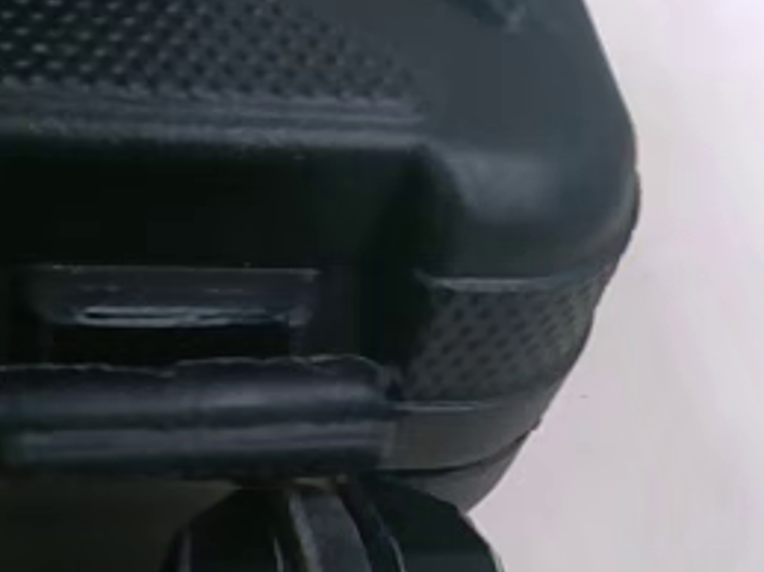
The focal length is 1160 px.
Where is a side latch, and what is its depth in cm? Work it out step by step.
Pixel: (175, 405)
Endpoints: (184, 475), (187, 269)
Span in pixels = √((187 - 184)² + (475 - 269)²) = 206 px
True span ≈ 1.4 cm
Depth = focal length × true span / span in pixels = 1160 × 1.4 / 206 = 7.9 cm
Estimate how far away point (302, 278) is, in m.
0.078
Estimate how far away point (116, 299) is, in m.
0.076
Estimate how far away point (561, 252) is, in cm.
8.0
